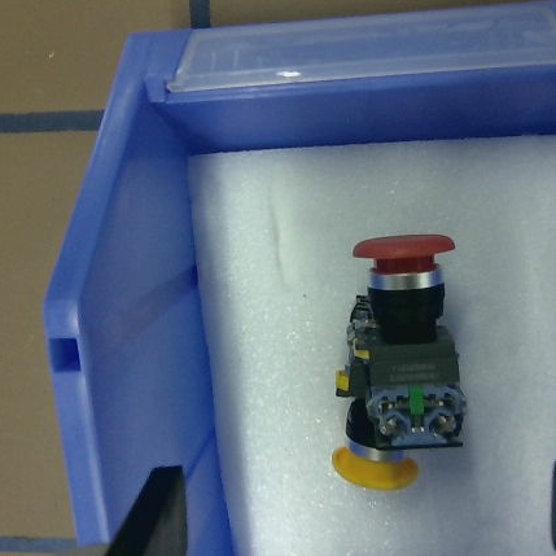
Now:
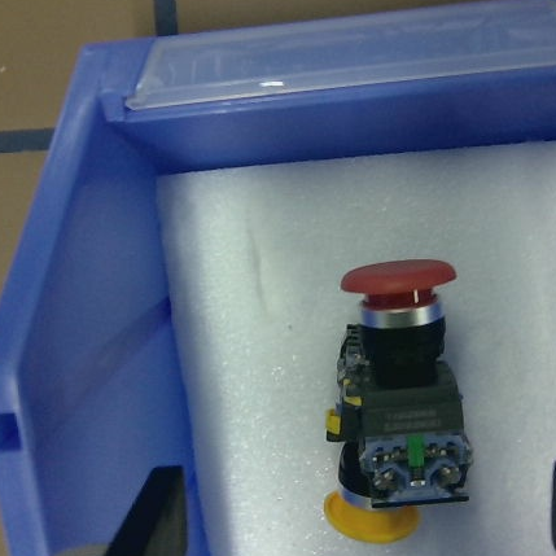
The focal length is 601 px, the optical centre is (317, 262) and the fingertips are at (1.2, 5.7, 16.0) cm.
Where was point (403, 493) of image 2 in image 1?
[405, 438]
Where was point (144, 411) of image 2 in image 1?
[173, 363]
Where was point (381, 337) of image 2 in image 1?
[387, 298]
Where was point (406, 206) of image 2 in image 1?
[412, 190]
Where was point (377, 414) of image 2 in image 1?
[383, 366]
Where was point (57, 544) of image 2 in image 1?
[104, 458]
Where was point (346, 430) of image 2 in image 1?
[354, 387]
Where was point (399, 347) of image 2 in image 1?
[403, 307]
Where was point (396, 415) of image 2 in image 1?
[399, 368]
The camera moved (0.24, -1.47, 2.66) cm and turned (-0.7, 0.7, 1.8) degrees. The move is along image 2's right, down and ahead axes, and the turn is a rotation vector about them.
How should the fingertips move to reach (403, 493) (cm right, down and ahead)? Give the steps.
Same point in image 1: (405, 438)
Lens distortion: small
With the camera's turn undone = (405, 438) rotated by (0.7, -0.7, -1.8) degrees = (403, 427)
Disparity in y = 427 − 493 = -66 px
Pixels from centre = 427 − 262 = 165 px
Depth = (focal length × move down − pixels from centre × move ahead) ÷ disparity = (601 × (-1.47) − 165 × 2.66) ÷ (-66) = (-883.47 − 438.9) ÷ (-66) = -1322.37 ÷ (-66) = 20.0 cm
Right of the camera = (x − centre x) × depth ÷ focal length = (403 − 317) × 20.0 ÷ 601 = 2.9 cm
Down from the camera = (y − centre y) × depth ÷ focal length = (493 − 262) × 20.0 ÷ 601 = 7.7 cm
Offset = (right, down, depth) − fingertips = (2.9, 7.7, 20.0) − (1.2, 5.7, 16.0) = (1.7, 2.0, 4.0) cm
Would closing now pinch that exact spot? no
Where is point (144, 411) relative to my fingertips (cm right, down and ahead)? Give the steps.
Same point in image 1: (173, 363)
Lens distortion: small
With the camera's turn undone = (173, 363) rotated by (0.7, -0.7, -1.8) degrees = (169, 360)
Disparity in y = 360 − 411 = -51 px
Pixels from centre = 360 − 262 = 98 px
Depth = (focal length × move down − pixels from centre × move ahead) ÷ disparity = (601 × (-1.47) − 98 × 2.66) ÷ (-51) = (-883.47 − 260.68) ÷ (-51) = -1144.15 ÷ (-51) = 22.4 cm
Right of the camera = (x − centre x) × depth ÷ focal length = (144 − 317) × 22.4 ÷ 601 = -6.4 cm
Down from the camera = (y − centre y) × depth ÷ focal length = (411 − 262) × 22.4 ÷ 601 = 5.6 cm
Offset = (right, down, depth) − fingertips = (-6.4, 5.6, 22.4) − (1.2, 5.7, 16.0) = (-7.6, -0.1, 6.4) cm
Would closing now pinch that exact spot? no
